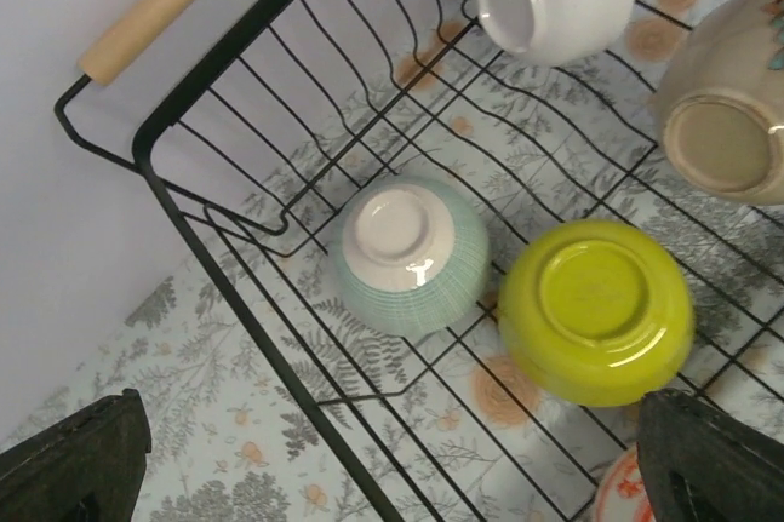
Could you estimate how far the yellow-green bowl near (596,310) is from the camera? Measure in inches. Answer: Roughly 11.0 in.
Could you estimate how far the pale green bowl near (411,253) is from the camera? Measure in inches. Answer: Roughly 12.2 in.
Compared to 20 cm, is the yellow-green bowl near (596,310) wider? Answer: No.
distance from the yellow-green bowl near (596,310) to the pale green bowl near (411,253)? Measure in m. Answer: Roughly 0.106 m.
